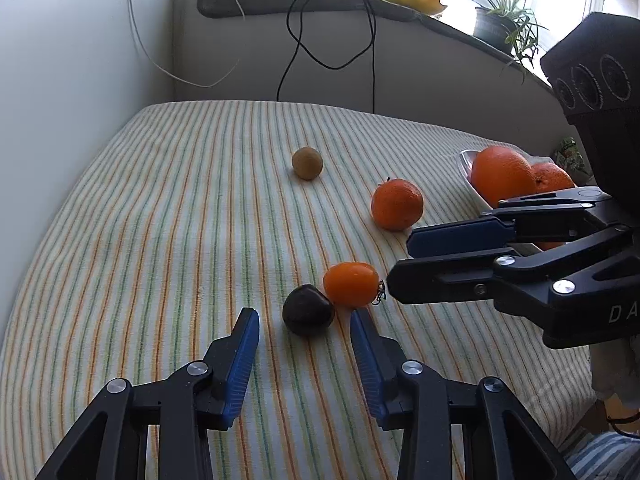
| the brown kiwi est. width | 1.0 inches |
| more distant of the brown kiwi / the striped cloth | the brown kiwi |
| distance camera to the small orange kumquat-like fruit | 5.2 inches |
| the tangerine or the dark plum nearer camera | the dark plum |
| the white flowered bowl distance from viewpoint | 8.5 inches |
